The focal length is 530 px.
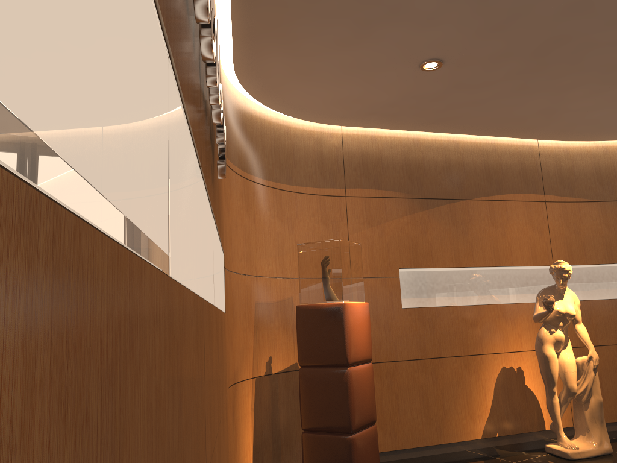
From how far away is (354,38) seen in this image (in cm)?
376

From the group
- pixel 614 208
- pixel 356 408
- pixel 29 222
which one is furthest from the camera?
pixel 614 208

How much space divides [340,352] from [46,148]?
3.88 m

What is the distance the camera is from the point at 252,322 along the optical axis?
14.5 ft

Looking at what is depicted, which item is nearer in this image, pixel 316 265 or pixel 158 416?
pixel 158 416

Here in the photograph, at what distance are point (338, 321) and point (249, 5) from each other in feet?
7.59

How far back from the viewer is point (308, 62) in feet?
13.4

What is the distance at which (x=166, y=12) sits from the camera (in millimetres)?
911

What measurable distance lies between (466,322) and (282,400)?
217cm

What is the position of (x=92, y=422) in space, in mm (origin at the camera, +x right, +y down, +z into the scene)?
(-163, 144, 402)

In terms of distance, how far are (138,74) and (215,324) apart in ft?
5.58

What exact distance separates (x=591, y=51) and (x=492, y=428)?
3.69 m

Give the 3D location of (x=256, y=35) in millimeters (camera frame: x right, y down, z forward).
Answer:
(-353, -1342, 3666)

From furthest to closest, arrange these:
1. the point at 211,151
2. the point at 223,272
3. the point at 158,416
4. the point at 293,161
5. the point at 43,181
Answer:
the point at 293,161, the point at 223,272, the point at 211,151, the point at 158,416, the point at 43,181

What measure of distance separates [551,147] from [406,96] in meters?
2.54

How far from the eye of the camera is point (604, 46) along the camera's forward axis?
4061mm

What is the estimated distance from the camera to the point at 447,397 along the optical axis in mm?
5394

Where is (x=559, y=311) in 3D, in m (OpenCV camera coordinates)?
(2.42, 0.77, 5.15)

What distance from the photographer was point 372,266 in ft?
17.7

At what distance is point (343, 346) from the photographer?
4058 mm

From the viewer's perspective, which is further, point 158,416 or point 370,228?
point 370,228

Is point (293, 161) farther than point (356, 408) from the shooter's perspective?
Yes

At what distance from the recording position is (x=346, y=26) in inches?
142
